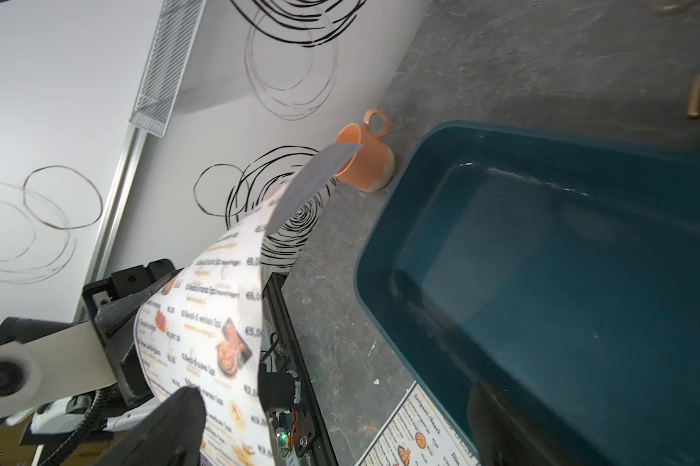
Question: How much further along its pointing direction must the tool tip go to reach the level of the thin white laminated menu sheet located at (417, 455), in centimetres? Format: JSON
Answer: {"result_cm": 13.7}

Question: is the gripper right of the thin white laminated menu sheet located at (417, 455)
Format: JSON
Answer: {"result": false}

